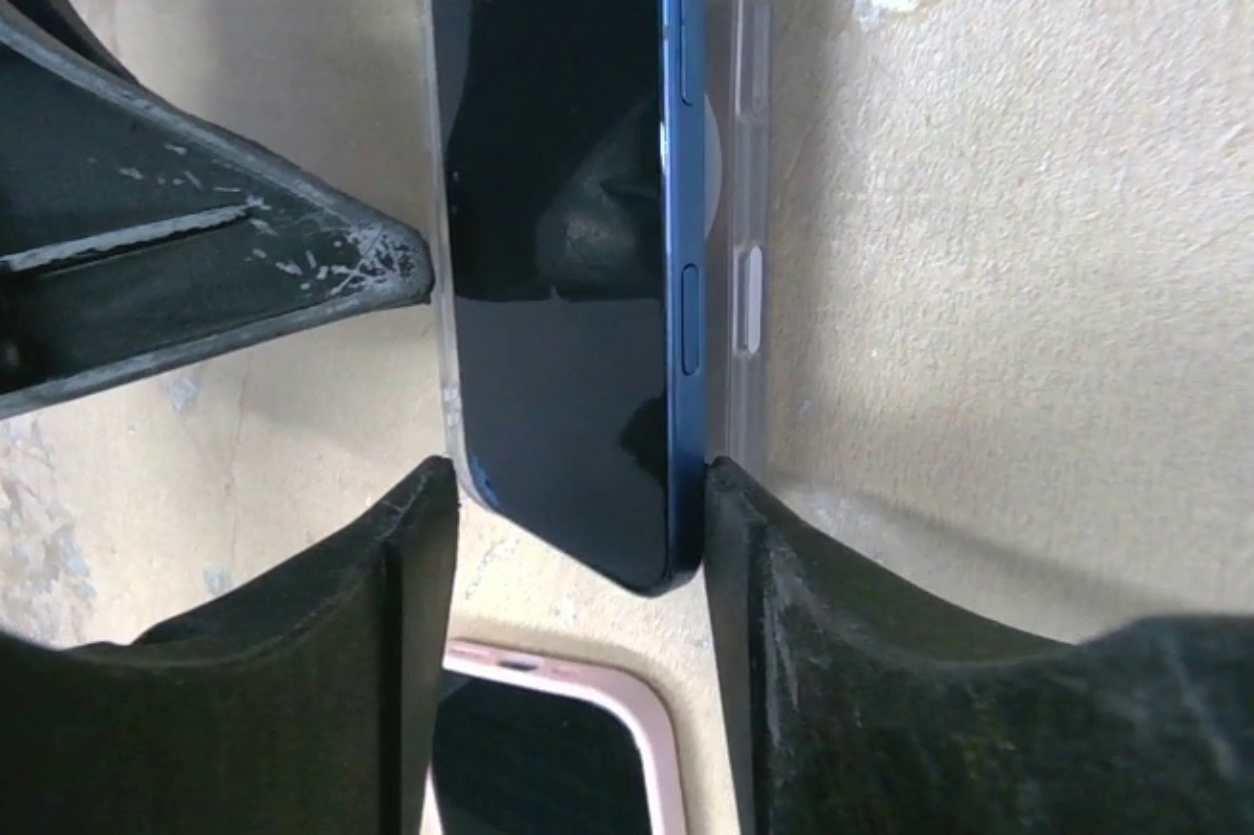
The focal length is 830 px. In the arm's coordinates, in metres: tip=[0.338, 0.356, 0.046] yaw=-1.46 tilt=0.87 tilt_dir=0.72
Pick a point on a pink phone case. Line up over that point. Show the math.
Pink phone case: pixel (604, 686)
Going straight down, the gripper lands at: (583, 472)
Error right in the image ~ -0.011 m (measured in the arm's xy plane; from this camera angle, the point appears right of the landing spot)
Error up in the image ~ -0.059 m
Image right, in the arm's axes = (cos(yaw), sin(yaw)) = (cos(-1.46), sin(-1.46)) = (0.111, -0.994)
Image up, in the arm's axes = (-sin(yaw), cos(yaw)) = (0.994, 0.111)
Move = error right * image right + error up * image up = -0.011 * (0.111, -0.994) + (-0.059) * (0.994, 0.111) = (-0.060, 0.004) m
New position = tip + move = (0.338, 0.356) + (-0.060, 0.004) = (0.278, 0.360) m
Length of the move = sqrt((-0.060)**2 + 0.004**2) = 0.060 m
Lined up before the move (within 0.02 m)? 0.060 >= 0.02, so no
